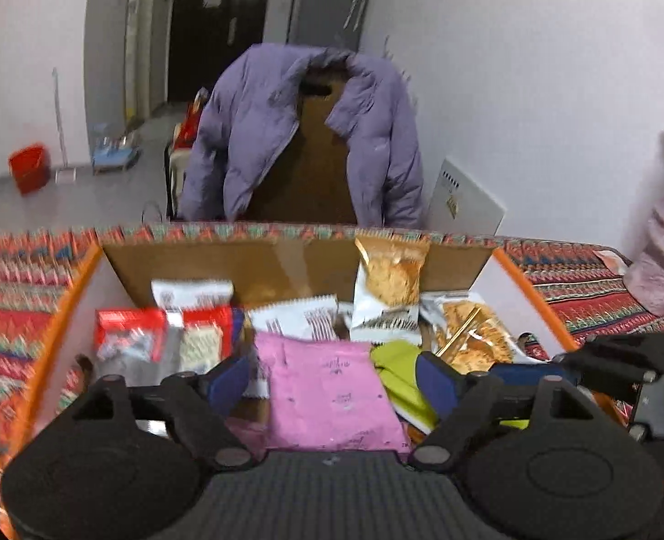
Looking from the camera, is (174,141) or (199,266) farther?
(174,141)

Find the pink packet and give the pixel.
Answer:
(332, 398)

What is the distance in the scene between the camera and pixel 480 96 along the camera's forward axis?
1009 mm

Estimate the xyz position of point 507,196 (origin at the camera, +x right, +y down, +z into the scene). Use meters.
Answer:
(0.539, -0.226, 0.935)

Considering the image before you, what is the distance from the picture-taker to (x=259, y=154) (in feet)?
2.808

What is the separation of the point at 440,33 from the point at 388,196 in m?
0.900

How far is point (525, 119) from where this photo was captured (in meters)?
0.818

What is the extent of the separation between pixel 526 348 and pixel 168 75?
15.016ft

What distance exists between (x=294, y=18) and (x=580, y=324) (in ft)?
8.592

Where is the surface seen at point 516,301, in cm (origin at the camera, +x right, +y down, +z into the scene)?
(15.0, 2.5, 24.8)

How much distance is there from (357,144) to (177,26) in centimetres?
388.2

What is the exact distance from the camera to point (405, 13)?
1.461 m

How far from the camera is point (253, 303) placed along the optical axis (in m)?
0.264

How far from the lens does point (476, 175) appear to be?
108.0 cm

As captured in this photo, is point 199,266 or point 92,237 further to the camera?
point 92,237

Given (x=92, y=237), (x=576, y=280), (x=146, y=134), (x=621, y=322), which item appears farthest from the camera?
(x=146, y=134)

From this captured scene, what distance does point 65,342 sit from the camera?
14.4cm

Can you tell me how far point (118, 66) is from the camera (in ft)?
6.770
